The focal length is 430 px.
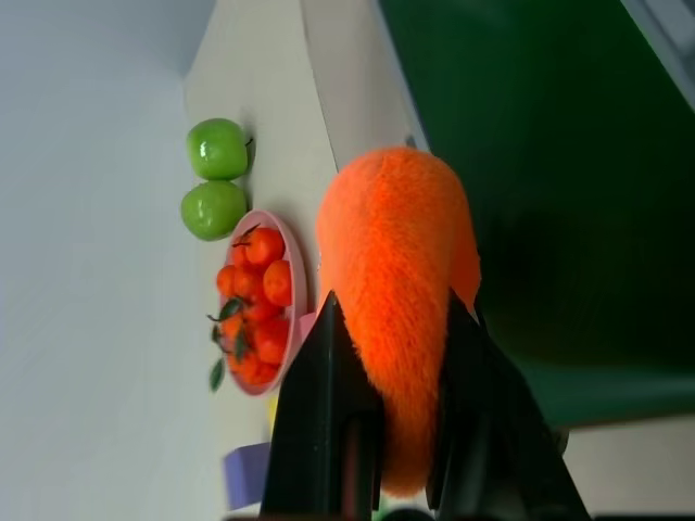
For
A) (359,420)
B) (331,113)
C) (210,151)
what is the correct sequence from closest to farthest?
1. (359,420)
2. (331,113)
3. (210,151)

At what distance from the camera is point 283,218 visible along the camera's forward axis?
442mm

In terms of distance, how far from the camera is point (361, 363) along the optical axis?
0.064 m

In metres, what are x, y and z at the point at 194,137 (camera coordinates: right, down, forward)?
(-0.175, -0.144, 0.494)

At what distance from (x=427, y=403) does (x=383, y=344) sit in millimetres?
10

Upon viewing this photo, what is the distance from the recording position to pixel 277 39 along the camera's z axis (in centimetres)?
47.5

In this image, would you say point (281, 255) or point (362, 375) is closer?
point (362, 375)

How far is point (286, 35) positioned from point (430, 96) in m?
0.348

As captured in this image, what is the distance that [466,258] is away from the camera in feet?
0.315

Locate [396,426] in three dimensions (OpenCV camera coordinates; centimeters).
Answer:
(0.7, 2.4, 6.2)

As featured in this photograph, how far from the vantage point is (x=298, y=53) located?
43.0 centimetres

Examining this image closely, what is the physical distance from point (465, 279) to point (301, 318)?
268 mm

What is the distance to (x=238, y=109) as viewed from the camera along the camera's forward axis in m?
0.573

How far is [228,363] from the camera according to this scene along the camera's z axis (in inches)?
17.89

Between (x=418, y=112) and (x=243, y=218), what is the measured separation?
31.6cm

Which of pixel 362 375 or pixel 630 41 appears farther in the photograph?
pixel 630 41

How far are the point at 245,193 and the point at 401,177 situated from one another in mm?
469

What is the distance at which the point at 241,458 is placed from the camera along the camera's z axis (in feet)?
1.307

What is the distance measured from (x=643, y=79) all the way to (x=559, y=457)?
10.5 centimetres

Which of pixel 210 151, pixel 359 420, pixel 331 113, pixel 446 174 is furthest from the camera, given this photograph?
pixel 210 151

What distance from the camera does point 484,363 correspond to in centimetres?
6.4

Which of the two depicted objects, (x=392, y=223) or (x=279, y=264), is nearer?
(x=392, y=223)

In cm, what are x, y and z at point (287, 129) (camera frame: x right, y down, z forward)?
(-6.2, -13.7, 44.5)
